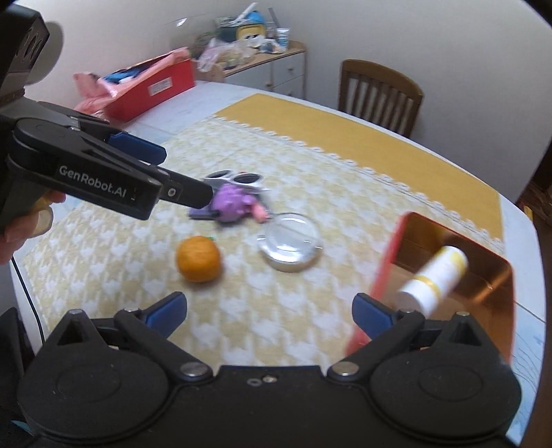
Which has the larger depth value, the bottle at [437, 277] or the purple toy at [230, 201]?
The purple toy.
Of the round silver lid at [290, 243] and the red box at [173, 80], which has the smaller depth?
The round silver lid.
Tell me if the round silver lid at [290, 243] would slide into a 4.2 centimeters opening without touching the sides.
No.
